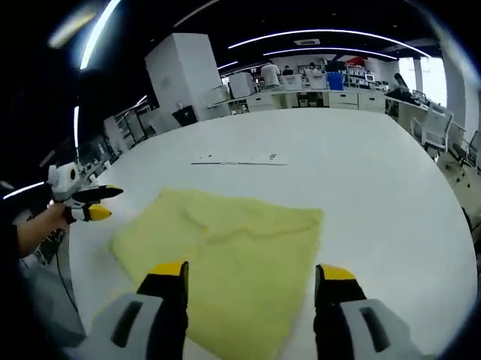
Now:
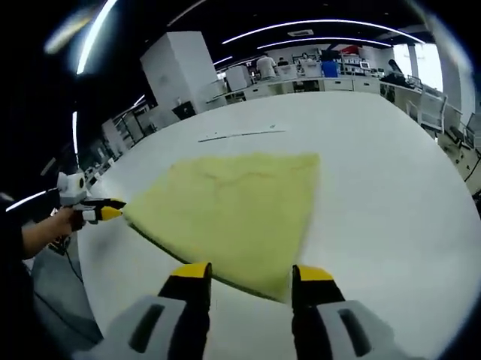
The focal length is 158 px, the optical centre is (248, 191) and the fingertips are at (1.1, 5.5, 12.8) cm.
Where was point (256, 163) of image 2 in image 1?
[251, 213]
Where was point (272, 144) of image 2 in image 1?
[270, 183]
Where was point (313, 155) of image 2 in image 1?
[315, 210]
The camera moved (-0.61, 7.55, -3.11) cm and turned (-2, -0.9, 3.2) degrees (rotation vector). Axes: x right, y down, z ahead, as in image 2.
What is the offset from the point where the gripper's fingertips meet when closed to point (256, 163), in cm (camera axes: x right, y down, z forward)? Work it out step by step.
In image 1: (251, 213)
Lens distortion: small
Without the rotation = (251, 213) rotated by (2, 0.9, -3.2) degrees = (255, 207)
Disparity in y = 207 - 163 = 44 px
Pixels from centre = 207 - 191 = 16 px
Depth = (focal length * move down - pixels from centre * move ahead) / disparity = (158 * 7.55 - 16 * (-3.11)) / 44 = (1192.9 - (-49.76)) / 44 = 1242.66 / 44 = 28.2 cm
Right of the camera = (x - centre x) * depth / focal length = (256 - 248) * 28.2 / 158 = 1.4 cm
Down from the camera = (y - centre y) * depth / focal length = (163 - 191) * 28.2 / 158 = -5.0 cm
Offset = (right, down, depth) - fingertips = (1.4, -5.0, 28.2) - (1.1, 5.5, 12.8) = (0.3, -10.5, 15.4) cm
Between the fingers? no
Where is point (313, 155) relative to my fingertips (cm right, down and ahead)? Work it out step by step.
In image 1: (315, 210)
Lens distortion: too large to triangulate
Depth by eye ≈ 25.0 cm
Right of the camera ≈ 11.0 cm
Down from the camera ≈ -6.1 cm
Offset = (right, down, depth) - fingertips = (11.0, -6.1, 25.0) - (1.1, 5.5, 12.8) = (9.9, -11.6, 12.2) cm
Between the fingers? no
